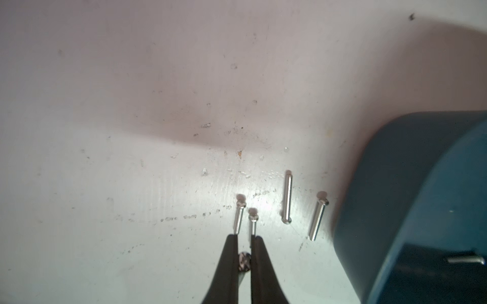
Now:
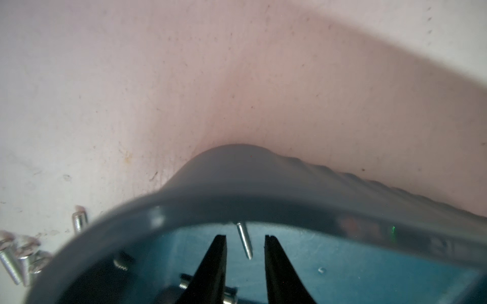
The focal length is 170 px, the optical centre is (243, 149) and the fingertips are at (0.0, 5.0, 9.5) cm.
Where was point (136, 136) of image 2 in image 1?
[338, 116]
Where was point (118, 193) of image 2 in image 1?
[316, 159]
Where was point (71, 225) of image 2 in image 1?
[281, 185]
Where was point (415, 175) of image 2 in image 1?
out of view
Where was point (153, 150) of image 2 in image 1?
[346, 125]
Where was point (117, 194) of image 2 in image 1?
[315, 159]
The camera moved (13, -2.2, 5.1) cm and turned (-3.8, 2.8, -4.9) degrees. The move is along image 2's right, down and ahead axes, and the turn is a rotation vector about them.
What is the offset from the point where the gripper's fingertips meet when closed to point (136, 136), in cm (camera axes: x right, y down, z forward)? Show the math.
In image 1: (338, 116)
Lens distortion: small
Corrected for the turn = (338, 116) rotated by (3.8, -2.8, 4.9) degrees = (331, 113)
Shift in x = 331 - 136 = 195 px
Pixels from centre = 331 - 243 = 88 px
Depth = (focal length * move right - pixels from centre * move ahead) / shift = (170 * 13 - 88 * 5.1) / 195 = (2210 - 448.8) / 195 = 1761.2 / 195 = 9.0 cm
Right of the camera = (x - centre x) * depth / focal length = (136 - 243) * 9.0 / 170 = -5.7 cm
Down from the camera = (y - centre y) * depth / focal length = (136 - 149) * 9.0 / 170 = -0.7 cm
Offset = (right, down, depth) - fingertips = (-5.7, -0.7, 9.0) - (0.0, 5.0, 9.5) = (-5.7, -5.7, -0.5) cm
If I closed now, would that point be between the fingertips? no
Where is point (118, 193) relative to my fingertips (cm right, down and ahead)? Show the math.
In image 1: (316, 159)
Lens distortion: small
Corrected for the turn = (316, 159) rotated by (3.8, -2.8, 4.9) degrees = (306, 153)
Shift in x = 306 - 118 = 188 px
Pixels from centre = 306 - 243 = 63 px
Depth = (focal length * move right - pixels from centre * move ahead) / shift = (170 * 13 - 63 * 5.1) / 188 = (2210 - 321.3) / 188 = 1888.7 / 188 = 10.0 cm
Right of the camera = (x - centre x) * depth / focal length = (118 - 243) * 10.0 / 170 = -7.4 cm
Down from the camera = (y - centre y) * depth / focal length = (193 - 149) * 10.0 / 170 = 2.6 cm
Offset = (right, down, depth) - fingertips = (-7.4, 2.6, 10.0) - (0.0, 5.0, 9.5) = (-7.4, -2.4, 0.5) cm
If I closed now, would that point be between the fingertips? no
